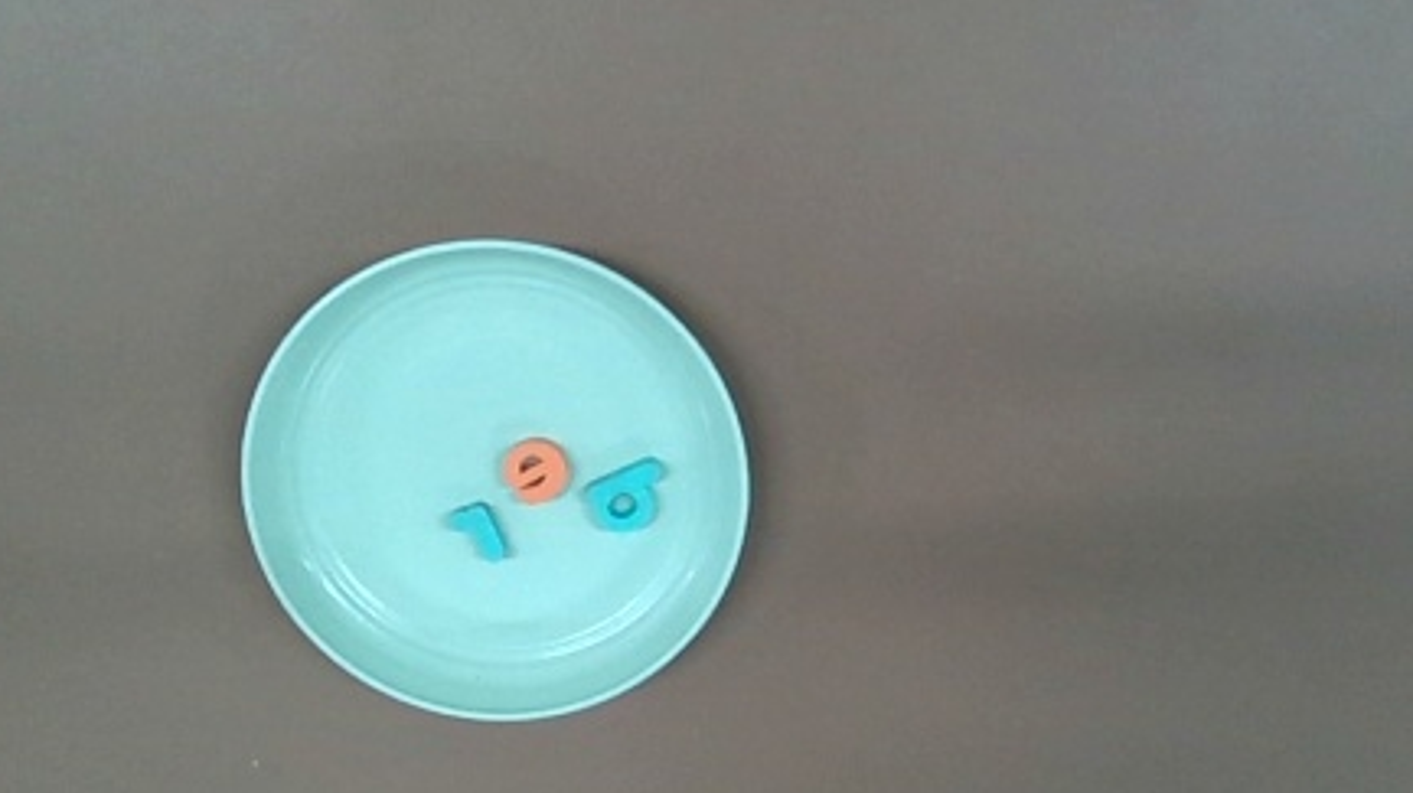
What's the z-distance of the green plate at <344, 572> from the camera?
Around 52.3 cm.
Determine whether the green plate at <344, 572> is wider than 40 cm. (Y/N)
N
